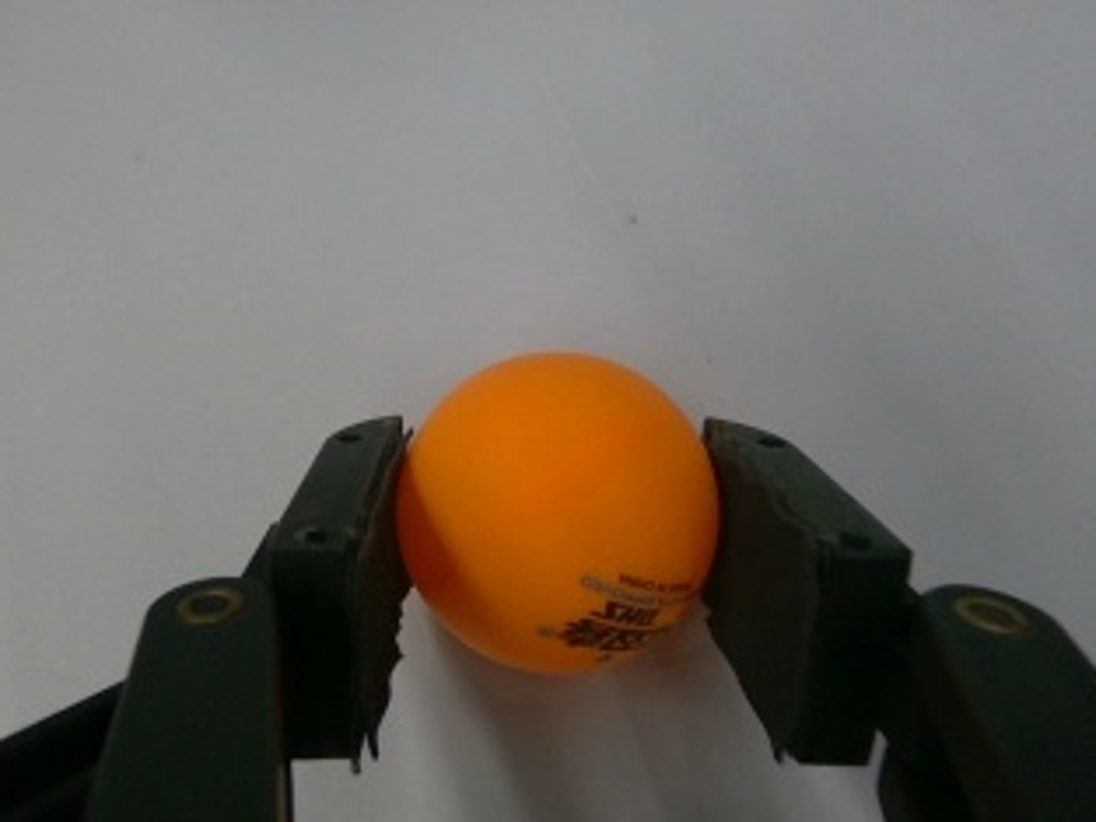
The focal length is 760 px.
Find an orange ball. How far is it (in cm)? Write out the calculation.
Location: (555, 515)
Edge pixels: (556, 355), (556, 669)
Size in the image = 669 - 355 = 314 px
Physical size ≈ 3.4 cm
Distance = focal length · physical size / size in the image = 760 · 3.4 / 314 = 8.2 cm
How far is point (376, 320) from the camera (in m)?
0.139
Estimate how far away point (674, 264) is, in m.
0.134
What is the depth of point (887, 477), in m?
0.115
